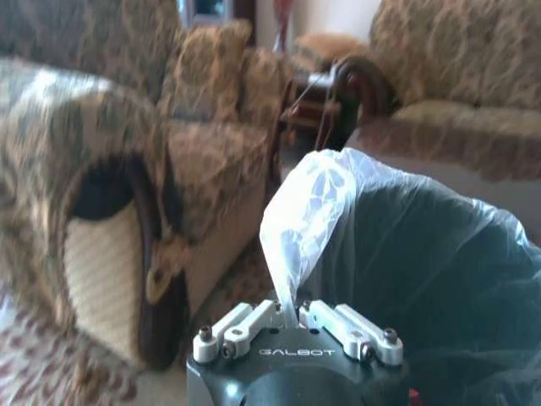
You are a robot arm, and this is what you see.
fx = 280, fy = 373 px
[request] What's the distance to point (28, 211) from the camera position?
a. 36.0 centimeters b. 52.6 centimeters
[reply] b
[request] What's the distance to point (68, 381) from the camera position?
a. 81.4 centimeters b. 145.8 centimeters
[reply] a
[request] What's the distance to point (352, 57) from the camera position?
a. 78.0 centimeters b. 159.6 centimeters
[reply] b
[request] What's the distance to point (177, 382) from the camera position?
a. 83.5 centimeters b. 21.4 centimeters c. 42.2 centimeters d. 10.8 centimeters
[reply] a
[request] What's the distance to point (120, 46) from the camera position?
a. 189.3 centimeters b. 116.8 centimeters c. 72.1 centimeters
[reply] b
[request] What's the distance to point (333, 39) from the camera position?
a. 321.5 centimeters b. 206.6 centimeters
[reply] b
